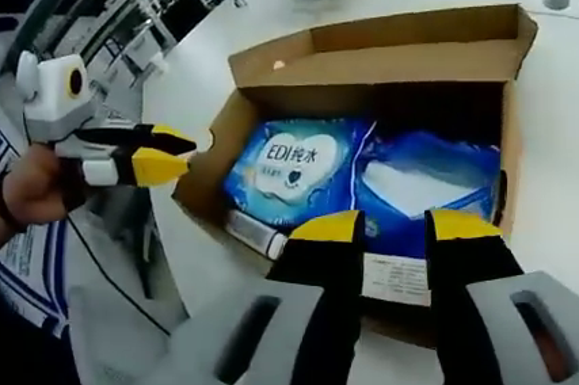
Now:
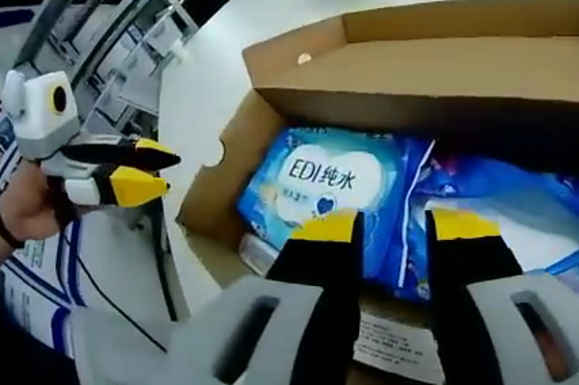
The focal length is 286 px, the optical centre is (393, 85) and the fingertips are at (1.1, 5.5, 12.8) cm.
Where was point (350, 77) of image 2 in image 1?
[315, 75]
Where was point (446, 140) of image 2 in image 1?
[385, 121]
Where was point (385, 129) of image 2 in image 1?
[339, 114]
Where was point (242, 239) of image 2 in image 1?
[227, 213]
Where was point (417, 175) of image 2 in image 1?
[361, 146]
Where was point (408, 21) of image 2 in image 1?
[365, 32]
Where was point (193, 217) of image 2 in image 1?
[186, 195]
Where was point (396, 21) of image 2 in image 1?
[355, 32]
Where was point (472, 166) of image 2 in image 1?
[406, 140]
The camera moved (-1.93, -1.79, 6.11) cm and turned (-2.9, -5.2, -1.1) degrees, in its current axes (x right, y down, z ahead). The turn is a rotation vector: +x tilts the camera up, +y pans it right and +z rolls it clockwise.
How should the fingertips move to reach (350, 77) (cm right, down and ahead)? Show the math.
In image 1: (315, 75)
Lens distortion: small
Without the rotation = (315, 75) rotated by (2.9, 5.2, 1.1) degrees = (342, 60)
Shift in y = 60 - 77 = -17 px
Pixels from centre = 60 - 85 = -25 px
Depth = (focal length · move down - pixels from centre · move ahead) / shift = (286 · (-1.79) - (-25) · 6.11) / (-17) = (-511.94 - (-152.75)) / (-17) = -359.19 / (-17) = 21.1 cm
Right of the camera = (x - centre x) · depth / focal length = (350 - 393) · 21.1 / 286 = -3.2 cm
Down from the camera = (y - centre y) · depth / focal length = (77 - 85) · 21.1 / 286 = -0.6 cm
Offset = (right, down, depth) - fingertips = (-3.2, -0.6, 21.1) - (1.1, 5.5, 12.8) = (-4.3, -6.1, 8.3) cm
Between the fingers? no
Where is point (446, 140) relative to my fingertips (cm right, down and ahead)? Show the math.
In image 1: (385, 121)
Lens distortion: small
Without the rotation = (385, 121) rotated by (2.9, 5.2, 1.1) degrees = (410, 106)
Shift in x = 410 - 446 = -36 px
Pixels from centre = 410 - 393 = 17 px
Depth = (focal length · move right - pixels from centre · move ahead) / shift = (286 · (-1.93) - 17 · 6.11) / (-36) = (-551.98 - 103.87) / (-36) = -655.85 / (-36) = 18.2 cm
Right of the camera ≈ 3.5 cm
Down from the camera ≈ 3.6 cm
Offset = (right, down, depth) - fingertips = (3.5, 3.6, 18.2) - (1.1, 5.5, 12.8) = (2.4, -1.9, 5.4) cm
Between the fingers? no
